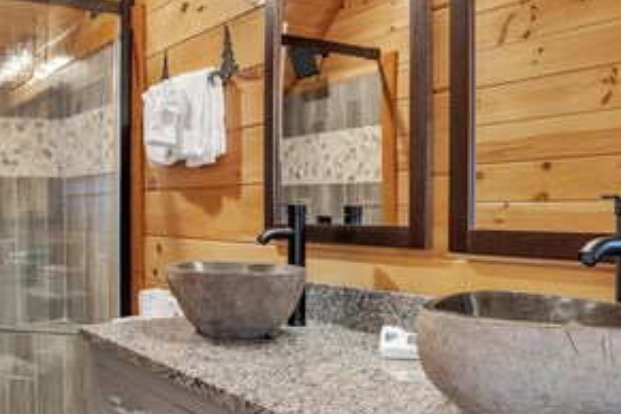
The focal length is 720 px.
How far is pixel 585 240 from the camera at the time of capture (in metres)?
1.31

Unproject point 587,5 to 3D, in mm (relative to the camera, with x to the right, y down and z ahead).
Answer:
(483, -355, 1346)

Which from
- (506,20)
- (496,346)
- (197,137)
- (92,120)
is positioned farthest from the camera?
(92,120)

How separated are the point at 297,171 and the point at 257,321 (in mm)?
554

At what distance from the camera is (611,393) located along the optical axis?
84 centimetres

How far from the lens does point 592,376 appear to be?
2.73ft

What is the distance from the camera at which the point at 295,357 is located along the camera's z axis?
4.76 ft

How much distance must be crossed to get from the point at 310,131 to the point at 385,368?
30.9 inches

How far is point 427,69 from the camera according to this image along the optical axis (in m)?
1.61

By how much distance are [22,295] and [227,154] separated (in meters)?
1.07

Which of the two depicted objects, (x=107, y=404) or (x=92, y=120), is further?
(x=92, y=120)

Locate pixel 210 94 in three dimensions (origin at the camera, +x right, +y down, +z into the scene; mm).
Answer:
(-329, -360, 2320)

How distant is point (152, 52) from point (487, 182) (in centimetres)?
171

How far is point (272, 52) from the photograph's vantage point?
208cm

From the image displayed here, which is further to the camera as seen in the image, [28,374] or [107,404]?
[28,374]

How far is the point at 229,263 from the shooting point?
2.05m

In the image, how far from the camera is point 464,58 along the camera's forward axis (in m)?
1.53

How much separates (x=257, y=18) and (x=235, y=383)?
1.29 m

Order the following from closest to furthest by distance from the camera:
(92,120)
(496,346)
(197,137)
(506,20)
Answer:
(496,346), (506,20), (197,137), (92,120)

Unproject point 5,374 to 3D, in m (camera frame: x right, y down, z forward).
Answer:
(-1.18, 0.65, 2.67)

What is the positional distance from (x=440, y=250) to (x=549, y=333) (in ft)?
2.54

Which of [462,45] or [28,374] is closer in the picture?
[462,45]

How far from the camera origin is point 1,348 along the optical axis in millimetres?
2679
